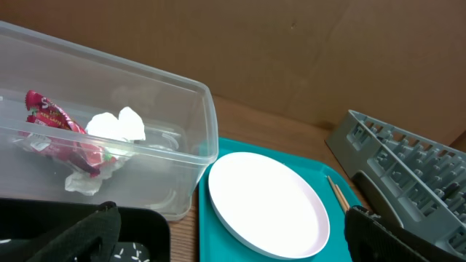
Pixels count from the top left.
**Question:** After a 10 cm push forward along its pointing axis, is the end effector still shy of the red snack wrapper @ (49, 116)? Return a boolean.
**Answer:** true

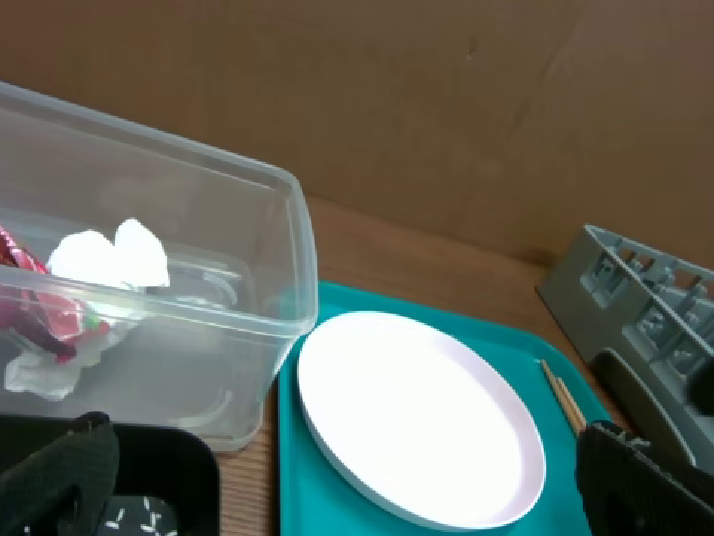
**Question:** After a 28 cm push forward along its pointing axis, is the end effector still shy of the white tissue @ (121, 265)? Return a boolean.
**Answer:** false

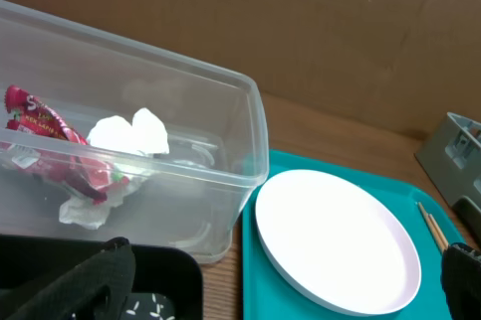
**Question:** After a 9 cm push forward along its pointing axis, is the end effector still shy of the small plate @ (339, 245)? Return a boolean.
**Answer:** true

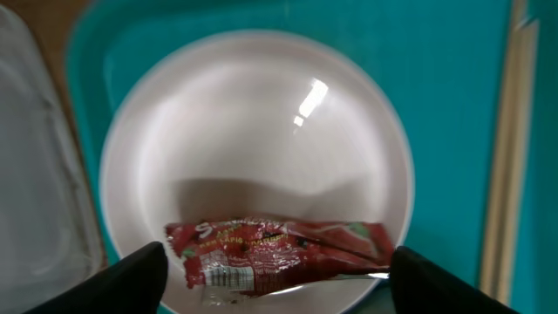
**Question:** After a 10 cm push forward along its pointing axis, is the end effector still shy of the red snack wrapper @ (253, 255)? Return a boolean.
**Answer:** false

